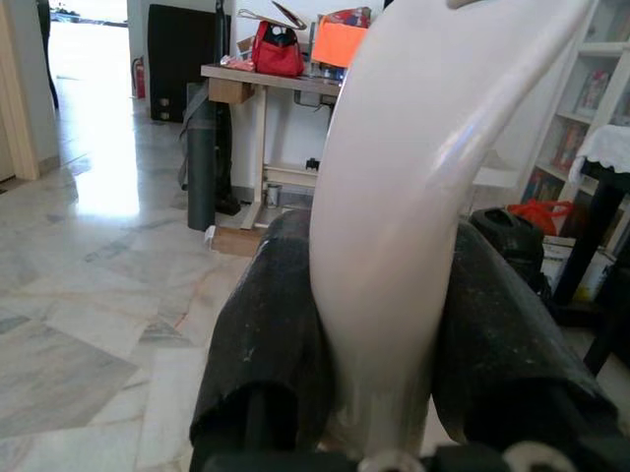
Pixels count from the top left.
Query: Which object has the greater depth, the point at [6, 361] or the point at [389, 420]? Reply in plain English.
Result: I'd go with the point at [6, 361].
